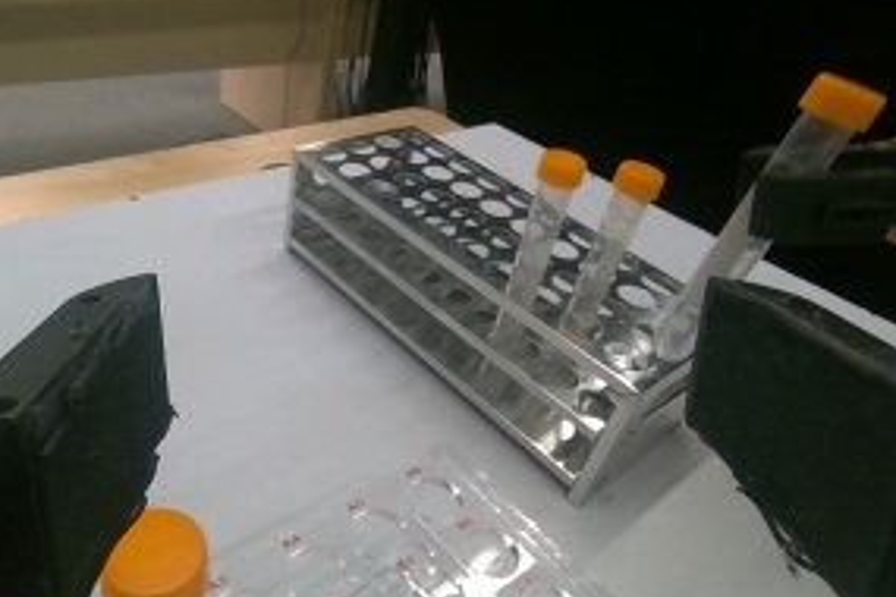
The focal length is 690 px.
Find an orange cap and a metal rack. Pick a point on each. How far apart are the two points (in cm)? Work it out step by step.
Orange cap: at (155, 570), depth ~ 13.0 cm
Metal rack: at (407, 218), depth ~ 36.4 cm
Offset across the image ~ 11.6 cm
Depth offset = 36.4 - 13.0 = 23.4 cm
Distance = sqrt(offset across the image**2 + depth offset**2) = sqrt(11.6**2 + 23.4**2) = 26.1 cm
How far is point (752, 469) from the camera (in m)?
0.089
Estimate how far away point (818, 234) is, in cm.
22.0
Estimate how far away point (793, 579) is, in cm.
29.7
